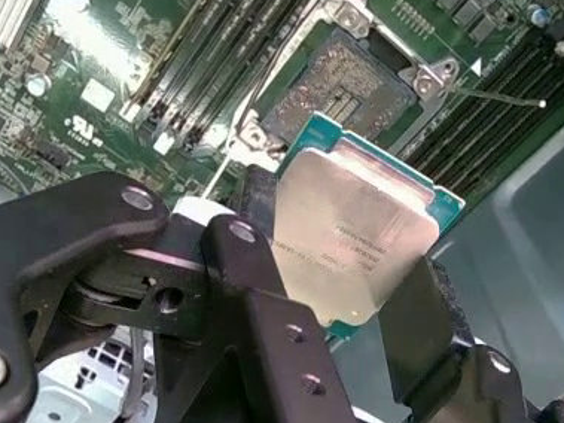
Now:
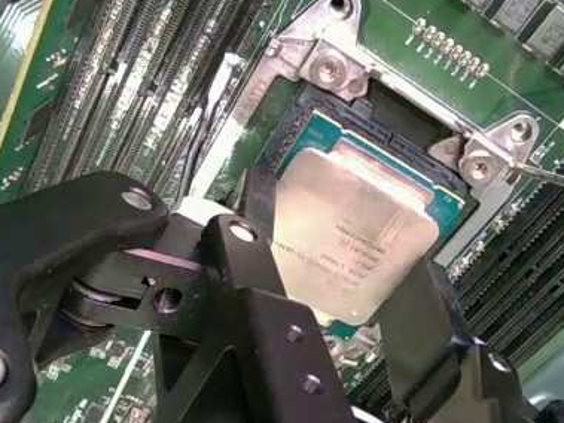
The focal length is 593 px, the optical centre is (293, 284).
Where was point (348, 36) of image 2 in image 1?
[361, 2]
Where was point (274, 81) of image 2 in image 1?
[318, 22]
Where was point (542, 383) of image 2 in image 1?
[453, 234]
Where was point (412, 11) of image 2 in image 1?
out of view
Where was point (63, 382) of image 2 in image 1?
hidden
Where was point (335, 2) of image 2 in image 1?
out of view
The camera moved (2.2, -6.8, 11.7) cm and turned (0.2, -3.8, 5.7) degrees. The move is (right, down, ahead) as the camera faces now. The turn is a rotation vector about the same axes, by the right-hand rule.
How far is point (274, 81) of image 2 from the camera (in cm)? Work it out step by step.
Match in image 1: (318, 22)
Lens distortion: small
With the camera's turn undone = (318, 22) rotated by (-0.2, 3.8, -5.7) degrees = (331, 20)
Parallax in y = 20 − 81 = -61 px
Pixels from centre = 20 − 284 = -264 px
Depth = (focal length × move down − pixels from centre × move ahead) ÷ parallax = (593 × (-6.8) − (-264) × 11.7) ÷ (-61) = (-4032.4 − (-3088.8)) ÷ (-61) = -943.6 ÷ (-61) = 15.5 cm
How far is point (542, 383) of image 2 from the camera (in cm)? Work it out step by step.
Match in image 1: (453, 234)
Lens distortion: small
With the camera's turn undone = (453, 234) rotated by (-0.2, 3.8, -5.7) degrees = (490, 217)
Parallax in y = 217 − 383 = -166 px
Pixels from centre = 217 − 284 = -67 px
Depth = (focal length × move down − pixels from centre × move ahead) ÷ parallax = (593 × (-6.8) − (-67) × 11.7) ÷ (-166) = (-4032.4 − (-783.9)) ÷ (-166) = -3248.5 ÷ (-166) = 19.6 cm
